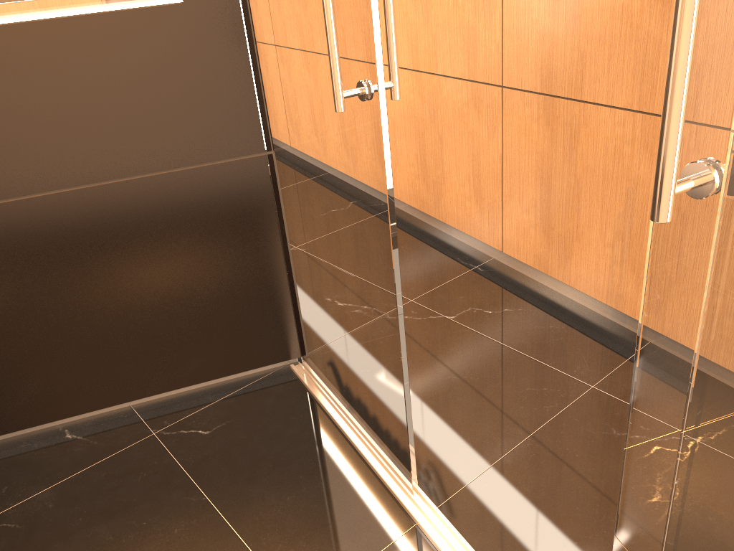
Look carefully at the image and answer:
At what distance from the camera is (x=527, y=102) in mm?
2764

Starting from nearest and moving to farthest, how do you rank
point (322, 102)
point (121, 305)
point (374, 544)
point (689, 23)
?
point (689, 23) → point (322, 102) → point (374, 544) → point (121, 305)

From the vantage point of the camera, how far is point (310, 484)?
2093mm

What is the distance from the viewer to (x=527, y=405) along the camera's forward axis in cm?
234

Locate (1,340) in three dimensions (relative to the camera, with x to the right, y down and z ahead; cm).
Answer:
(-129, 23, 225)

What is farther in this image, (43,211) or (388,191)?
(43,211)

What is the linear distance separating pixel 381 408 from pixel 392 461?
0.64ft

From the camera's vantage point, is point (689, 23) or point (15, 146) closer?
point (689, 23)

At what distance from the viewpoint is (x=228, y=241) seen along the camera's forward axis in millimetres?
2361

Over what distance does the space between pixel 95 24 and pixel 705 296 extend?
188cm

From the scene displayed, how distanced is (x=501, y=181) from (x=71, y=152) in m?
1.91

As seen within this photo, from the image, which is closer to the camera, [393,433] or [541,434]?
[393,433]

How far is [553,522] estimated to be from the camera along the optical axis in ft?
6.12

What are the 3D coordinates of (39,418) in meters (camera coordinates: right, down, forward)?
(-1.24, 0.54, 2.42)

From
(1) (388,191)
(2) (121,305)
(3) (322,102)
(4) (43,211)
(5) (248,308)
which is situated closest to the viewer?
(1) (388,191)

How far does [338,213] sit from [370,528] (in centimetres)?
95

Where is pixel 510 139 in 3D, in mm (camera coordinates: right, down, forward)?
(662, -629, 2942)

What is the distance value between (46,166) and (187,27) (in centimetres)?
64

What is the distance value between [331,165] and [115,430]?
1.42m

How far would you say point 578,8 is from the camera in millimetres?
2378

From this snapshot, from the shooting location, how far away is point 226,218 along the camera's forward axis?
2.32 metres

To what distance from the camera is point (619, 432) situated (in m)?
2.17

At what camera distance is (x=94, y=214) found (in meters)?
2.17
